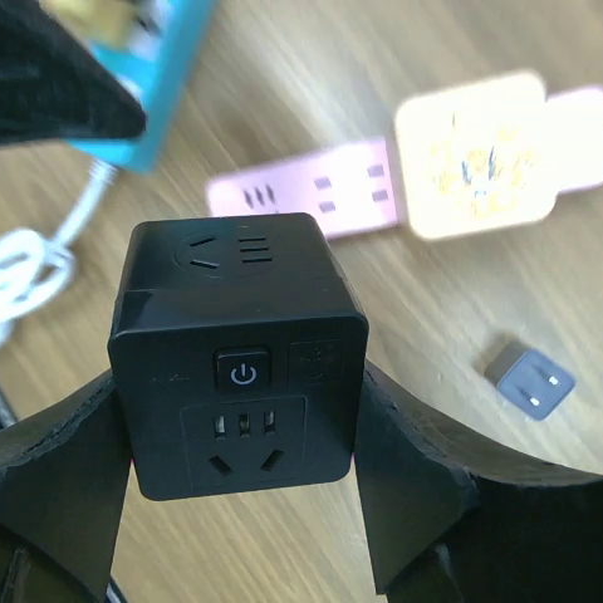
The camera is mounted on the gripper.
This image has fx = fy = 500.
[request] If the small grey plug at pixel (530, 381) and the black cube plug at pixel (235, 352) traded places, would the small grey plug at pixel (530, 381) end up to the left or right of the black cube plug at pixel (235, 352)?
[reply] left
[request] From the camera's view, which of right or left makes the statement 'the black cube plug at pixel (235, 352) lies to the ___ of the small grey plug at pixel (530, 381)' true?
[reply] left
